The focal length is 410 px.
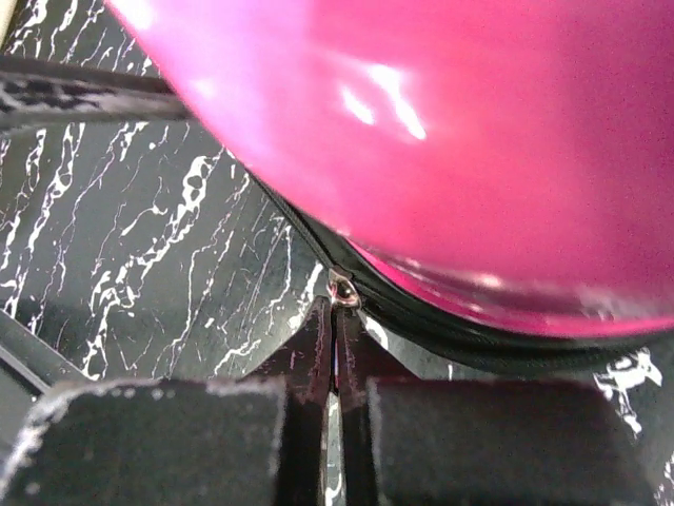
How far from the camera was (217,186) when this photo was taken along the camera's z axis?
31.6 centimetres

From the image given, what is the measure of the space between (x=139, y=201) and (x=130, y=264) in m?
0.05

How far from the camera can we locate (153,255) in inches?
12.96

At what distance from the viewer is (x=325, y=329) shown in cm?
11.3

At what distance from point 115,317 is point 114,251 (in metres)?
0.06

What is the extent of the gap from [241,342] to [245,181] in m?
0.12

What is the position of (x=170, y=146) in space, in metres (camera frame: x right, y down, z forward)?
(-0.142, -0.093, 0.341)

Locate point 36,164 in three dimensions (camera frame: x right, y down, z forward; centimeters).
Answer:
(-30.1, -9.1, 40.2)

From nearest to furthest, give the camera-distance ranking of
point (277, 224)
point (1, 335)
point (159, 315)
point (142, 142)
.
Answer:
point (277, 224) < point (159, 315) < point (142, 142) < point (1, 335)

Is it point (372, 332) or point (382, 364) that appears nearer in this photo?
point (382, 364)

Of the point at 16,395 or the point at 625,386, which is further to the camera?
the point at 16,395

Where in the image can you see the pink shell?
[474,137]

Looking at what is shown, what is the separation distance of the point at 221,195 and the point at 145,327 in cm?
11.9

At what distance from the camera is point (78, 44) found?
0.41m

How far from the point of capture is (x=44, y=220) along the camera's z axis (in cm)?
38.5

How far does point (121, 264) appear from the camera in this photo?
340 mm

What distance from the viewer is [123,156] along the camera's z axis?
0.36 m

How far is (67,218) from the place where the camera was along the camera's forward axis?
1.226 ft
